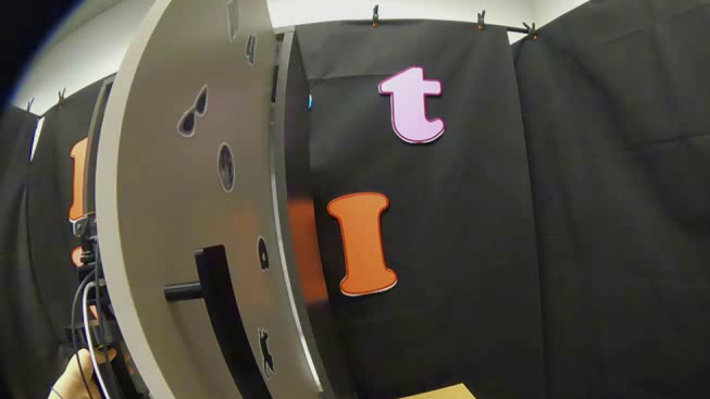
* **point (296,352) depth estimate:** 6.1 inches
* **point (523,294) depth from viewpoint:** 13.5 inches
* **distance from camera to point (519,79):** 15.1 inches
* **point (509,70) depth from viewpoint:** 14.9 inches
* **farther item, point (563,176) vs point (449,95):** point (449,95)
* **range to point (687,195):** 6.8 inches
